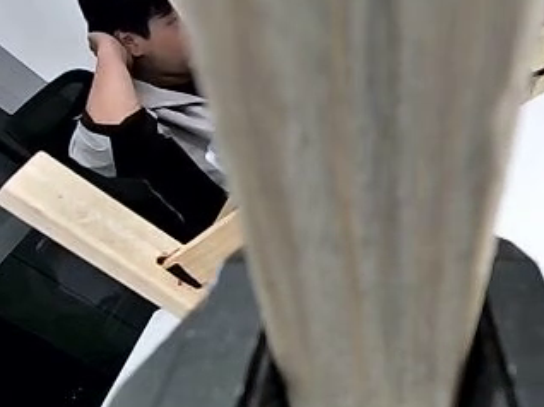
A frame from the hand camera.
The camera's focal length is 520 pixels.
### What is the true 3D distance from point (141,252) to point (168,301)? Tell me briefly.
The distance from point (141,252) to point (168,301) is 0.035 meters.

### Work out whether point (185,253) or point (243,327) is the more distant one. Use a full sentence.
Measured from the camera, the farther of point (185,253) and point (243,327) is point (185,253).

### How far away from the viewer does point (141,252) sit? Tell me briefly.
Point (141,252) lies at roughly 0.344 meters from the camera.

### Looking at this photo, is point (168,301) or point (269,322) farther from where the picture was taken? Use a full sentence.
Checking point (168,301) against point (269,322), the farther from the camera turns out to be point (168,301).

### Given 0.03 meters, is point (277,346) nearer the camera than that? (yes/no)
no

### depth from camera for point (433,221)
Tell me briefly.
Judging by eye, point (433,221) is 0.051 meters from the camera.

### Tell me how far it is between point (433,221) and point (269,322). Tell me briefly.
As the crow flies, point (433,221) to point (269,322) is 0.024 meters.

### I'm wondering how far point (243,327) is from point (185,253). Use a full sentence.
In the real scene, point (185,253) and point (243,327) are separated by 0.269 meters, point to point.

